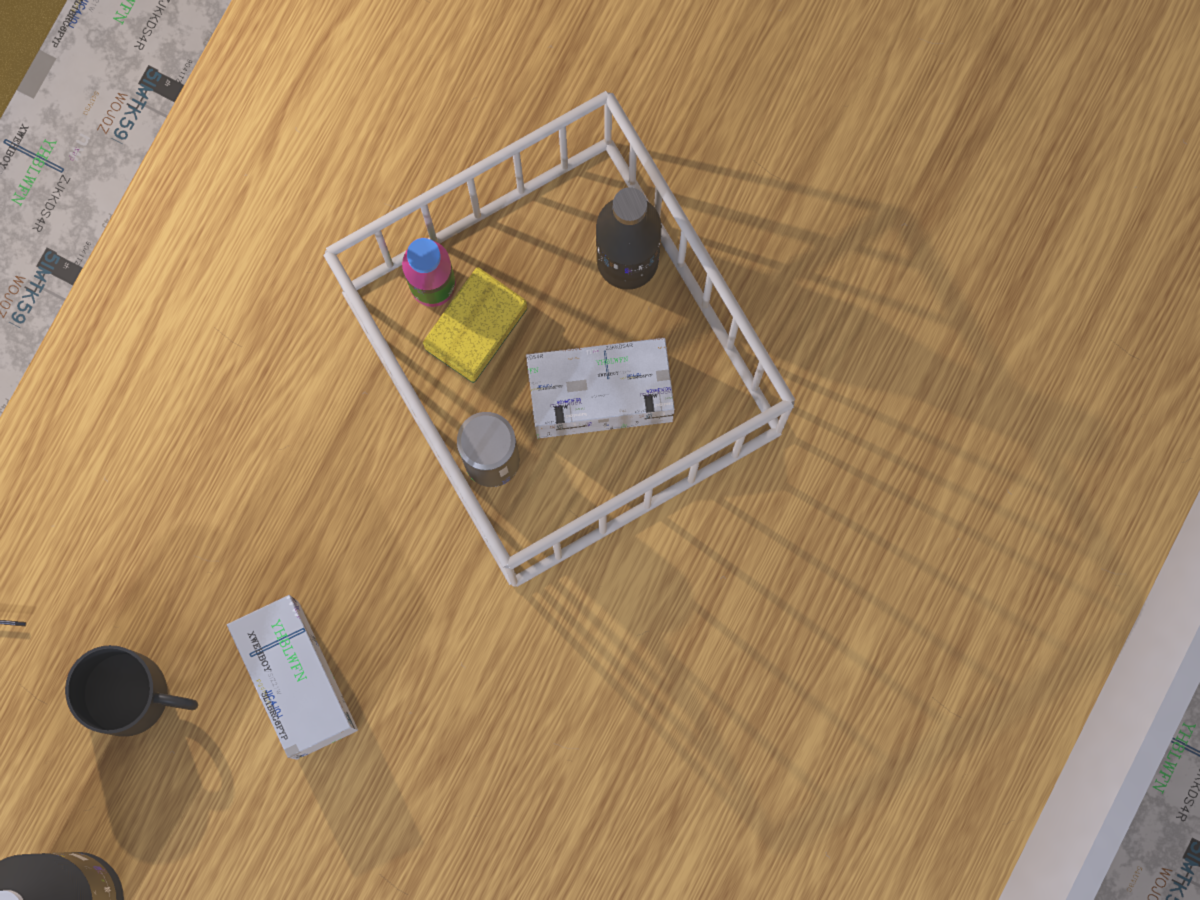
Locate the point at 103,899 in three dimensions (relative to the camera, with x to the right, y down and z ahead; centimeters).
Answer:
(-44.3, 40.1, 241.4)

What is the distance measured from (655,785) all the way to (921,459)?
1.309 ft

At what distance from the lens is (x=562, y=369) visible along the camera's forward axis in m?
2.504

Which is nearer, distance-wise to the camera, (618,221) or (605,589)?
(618,221)

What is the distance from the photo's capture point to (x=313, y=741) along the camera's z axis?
2460 millimetres

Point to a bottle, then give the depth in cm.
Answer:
[429,272], 247.7 cm

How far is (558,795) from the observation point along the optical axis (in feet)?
8.294

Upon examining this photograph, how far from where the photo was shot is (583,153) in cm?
260.2

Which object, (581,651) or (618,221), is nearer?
(618,221)

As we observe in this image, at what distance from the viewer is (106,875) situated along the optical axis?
2463 mm

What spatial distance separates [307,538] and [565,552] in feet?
0.805

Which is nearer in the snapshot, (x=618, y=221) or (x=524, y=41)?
(x=618, y=221)

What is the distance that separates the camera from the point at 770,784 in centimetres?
252.9

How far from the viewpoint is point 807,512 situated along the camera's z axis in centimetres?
256.5

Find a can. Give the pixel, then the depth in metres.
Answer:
(488, 449), 2.438 metres

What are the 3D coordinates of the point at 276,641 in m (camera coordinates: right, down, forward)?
(-0.296, 0.175, 2.473)

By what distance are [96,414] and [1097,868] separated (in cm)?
103.7

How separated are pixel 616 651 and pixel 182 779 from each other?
424 millimetres

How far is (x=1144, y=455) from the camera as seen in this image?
2571 millimetres
